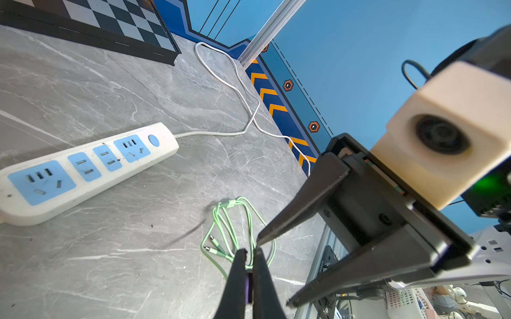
For the fingertips to be even with the power strip, the arm must advance 8.0 centimetres.
To center on the power strip, the arm must translate left.
